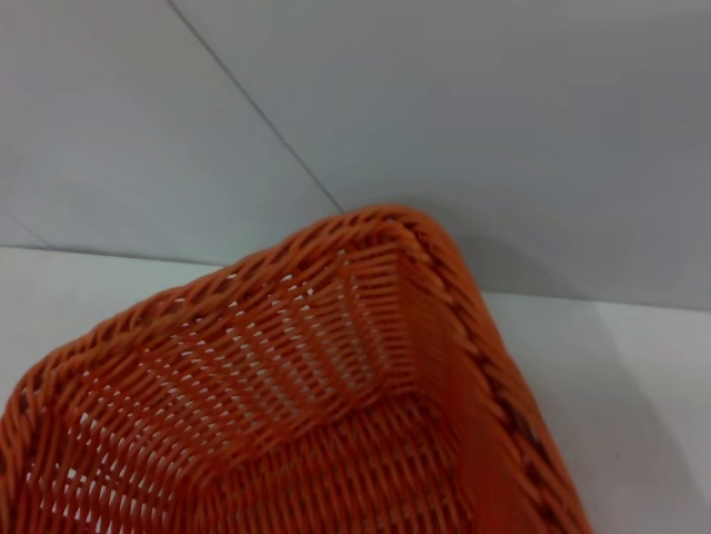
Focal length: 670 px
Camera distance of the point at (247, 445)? 419 millimeters
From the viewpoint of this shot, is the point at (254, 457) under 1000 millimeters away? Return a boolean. true
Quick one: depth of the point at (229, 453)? 420 millimeters
